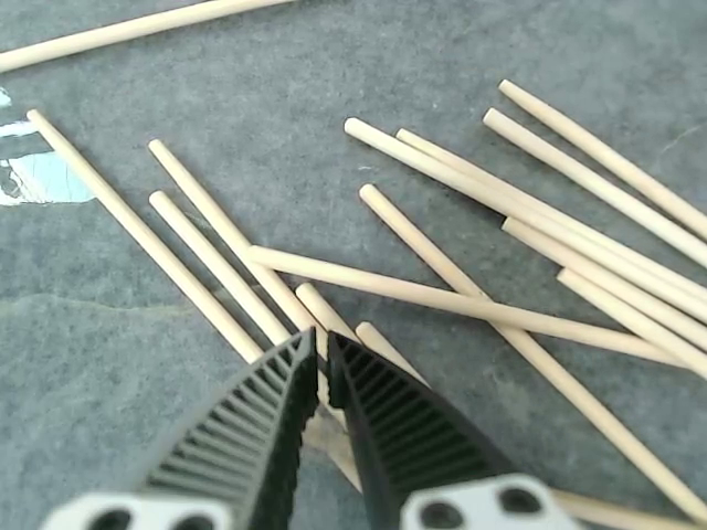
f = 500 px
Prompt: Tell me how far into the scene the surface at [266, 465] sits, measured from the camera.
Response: That's 7.9 cm.

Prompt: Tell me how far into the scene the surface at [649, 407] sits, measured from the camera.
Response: That's 14.2 cm.

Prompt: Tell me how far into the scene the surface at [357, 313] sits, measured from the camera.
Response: That's 15.0 cm.

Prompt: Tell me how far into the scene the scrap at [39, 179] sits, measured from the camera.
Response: That's 16.2 cm.

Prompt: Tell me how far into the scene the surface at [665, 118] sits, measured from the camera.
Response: That's 16.5 cm.

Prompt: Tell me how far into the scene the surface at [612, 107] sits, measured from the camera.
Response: That's 16.6 cm.

